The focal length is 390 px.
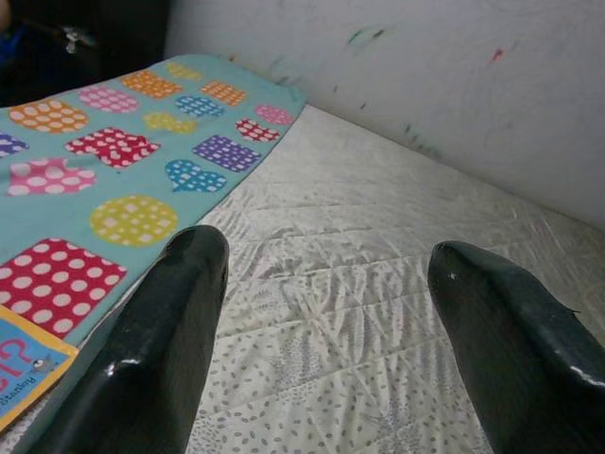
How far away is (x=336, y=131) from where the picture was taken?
4.120 feet

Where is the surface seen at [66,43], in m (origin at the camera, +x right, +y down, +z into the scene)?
(-0.717, -0.551, 1.129)

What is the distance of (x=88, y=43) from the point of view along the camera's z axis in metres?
1.12

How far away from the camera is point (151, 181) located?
0.72m

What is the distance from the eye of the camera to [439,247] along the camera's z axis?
10.2 cm

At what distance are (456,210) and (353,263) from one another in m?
0.51

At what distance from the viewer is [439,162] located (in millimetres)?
1389

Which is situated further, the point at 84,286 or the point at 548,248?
the point at 548,248

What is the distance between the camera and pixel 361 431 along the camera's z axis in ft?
1.54

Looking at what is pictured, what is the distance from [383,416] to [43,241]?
1.714 feet

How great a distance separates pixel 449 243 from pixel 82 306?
503mm

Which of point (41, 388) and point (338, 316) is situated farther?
point (338, 316)

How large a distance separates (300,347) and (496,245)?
0.70 meters

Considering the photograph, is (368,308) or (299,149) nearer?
(368,308)

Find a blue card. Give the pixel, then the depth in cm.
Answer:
[24,370], 39.0 cm

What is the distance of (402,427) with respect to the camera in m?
0.49

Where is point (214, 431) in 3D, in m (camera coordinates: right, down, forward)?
(-0.101, 0.222, 0.414)

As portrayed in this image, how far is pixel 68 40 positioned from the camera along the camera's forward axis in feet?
3.68
